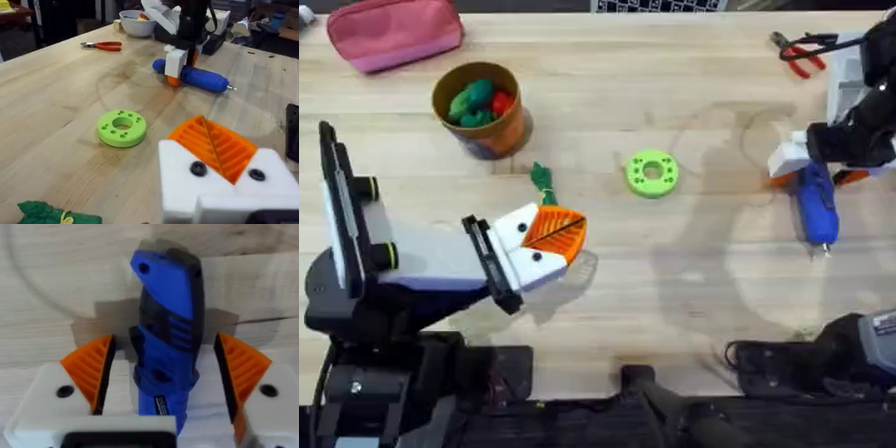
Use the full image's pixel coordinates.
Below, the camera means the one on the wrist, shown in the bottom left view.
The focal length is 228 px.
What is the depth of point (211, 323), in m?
0.197
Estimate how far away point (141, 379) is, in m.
0.183
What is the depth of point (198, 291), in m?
0.144
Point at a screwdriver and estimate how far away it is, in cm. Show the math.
Pixel: (167, 336)
Opposite edges: (130, 340), (201, 341)
Apparent size = √((201 - 130)² + (341 - 340)²) = 71 px
Physical size ≈ 5.3 cm
Distance = focal length · physical size / apparent size = 228 · 5.3 / 71 = 17.0 cm
